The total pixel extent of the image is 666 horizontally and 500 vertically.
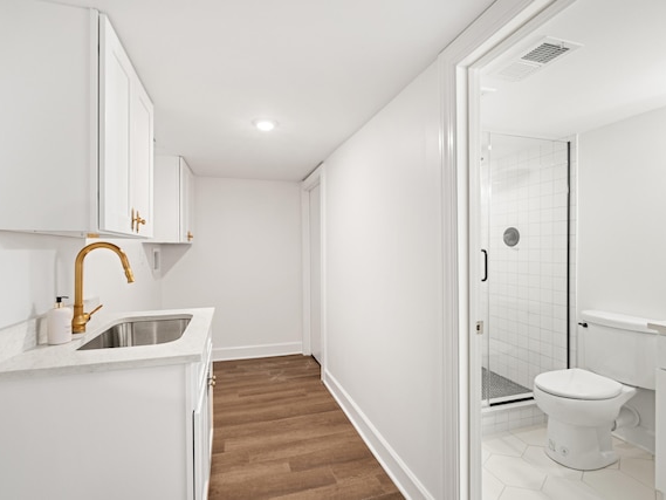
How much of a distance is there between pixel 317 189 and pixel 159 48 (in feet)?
8.42

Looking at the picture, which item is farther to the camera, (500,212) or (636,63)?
(500,212)

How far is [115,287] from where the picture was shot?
2245 millimetres

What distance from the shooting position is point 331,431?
254 cm

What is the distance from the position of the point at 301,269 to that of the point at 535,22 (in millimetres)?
3618

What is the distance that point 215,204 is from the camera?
4.11m

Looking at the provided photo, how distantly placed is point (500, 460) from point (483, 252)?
1427 mm

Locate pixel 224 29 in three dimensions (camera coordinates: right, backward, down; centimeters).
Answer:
(-44, -135, -89)

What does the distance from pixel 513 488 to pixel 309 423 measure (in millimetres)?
1406

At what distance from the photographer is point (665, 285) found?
2227 mm

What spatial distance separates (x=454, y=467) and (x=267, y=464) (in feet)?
4.03

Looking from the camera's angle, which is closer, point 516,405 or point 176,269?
point 516,405

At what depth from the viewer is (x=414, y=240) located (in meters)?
1.81

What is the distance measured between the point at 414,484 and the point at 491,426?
1082mm

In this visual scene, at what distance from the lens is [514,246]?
9.59ft

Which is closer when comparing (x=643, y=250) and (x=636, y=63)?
(x=636, y=63)

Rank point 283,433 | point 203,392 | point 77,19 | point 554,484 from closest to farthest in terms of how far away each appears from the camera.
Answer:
1. point 77,19
2. point 203,392
3. point 554,484
4. point 283,433

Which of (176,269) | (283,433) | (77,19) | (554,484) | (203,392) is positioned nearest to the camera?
(77,19)

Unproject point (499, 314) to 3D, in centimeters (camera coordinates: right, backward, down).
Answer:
(141, -291, 55)

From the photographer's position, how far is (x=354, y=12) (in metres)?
1.26

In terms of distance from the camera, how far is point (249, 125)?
2410mm

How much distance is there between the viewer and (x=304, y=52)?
4.98 ft

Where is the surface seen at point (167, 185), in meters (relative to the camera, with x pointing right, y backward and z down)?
(-1.55, -3.11, -0.60)
